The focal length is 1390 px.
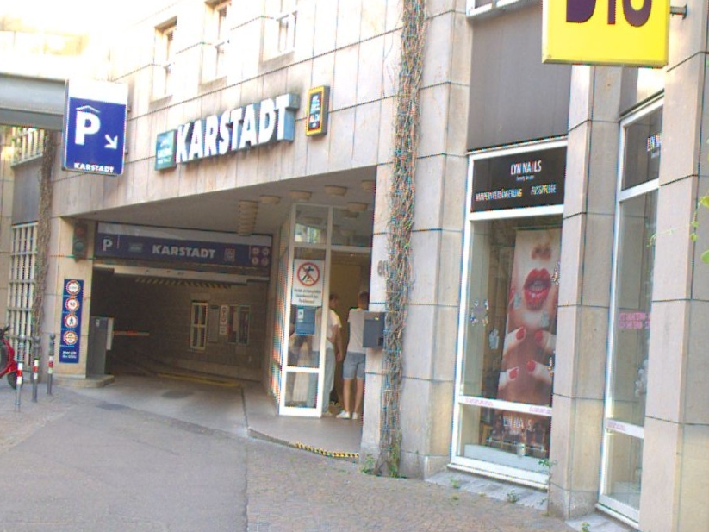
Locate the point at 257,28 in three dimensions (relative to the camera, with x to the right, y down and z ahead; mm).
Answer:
(-1341, -3136, 19518)

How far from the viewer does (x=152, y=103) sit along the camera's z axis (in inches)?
925

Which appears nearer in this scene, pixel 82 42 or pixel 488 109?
pixel 488 109

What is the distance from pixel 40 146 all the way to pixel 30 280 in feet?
9.55

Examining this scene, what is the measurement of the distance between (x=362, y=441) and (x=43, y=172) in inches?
533

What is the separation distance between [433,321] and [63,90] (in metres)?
13.1

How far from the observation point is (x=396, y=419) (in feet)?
48.7

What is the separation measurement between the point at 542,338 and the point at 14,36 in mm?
17108

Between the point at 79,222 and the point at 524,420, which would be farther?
the point at 79,222

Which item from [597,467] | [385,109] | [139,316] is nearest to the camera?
[597,467]

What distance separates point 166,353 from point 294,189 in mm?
19041

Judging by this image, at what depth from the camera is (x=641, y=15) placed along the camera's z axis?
903 cm

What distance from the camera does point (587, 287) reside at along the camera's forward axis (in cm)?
1164

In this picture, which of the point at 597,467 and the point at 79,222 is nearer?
the point at 597,467

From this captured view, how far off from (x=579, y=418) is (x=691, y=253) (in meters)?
3.16

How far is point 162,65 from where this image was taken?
23612 millimetres

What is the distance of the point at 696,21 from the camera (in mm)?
8958

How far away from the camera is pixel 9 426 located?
19.1 m

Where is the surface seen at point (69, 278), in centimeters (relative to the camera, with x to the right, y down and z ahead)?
(-573, 25, 2833)

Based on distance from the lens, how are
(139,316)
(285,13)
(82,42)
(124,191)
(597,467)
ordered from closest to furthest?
1. (597,467)
2. (285,13)
3. (124,191)
4. (82,42)
5. (139,316)

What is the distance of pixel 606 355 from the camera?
38.1ft

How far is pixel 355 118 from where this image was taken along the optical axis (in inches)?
649

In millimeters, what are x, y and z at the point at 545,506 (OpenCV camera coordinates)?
(1726, 2072, 12442)
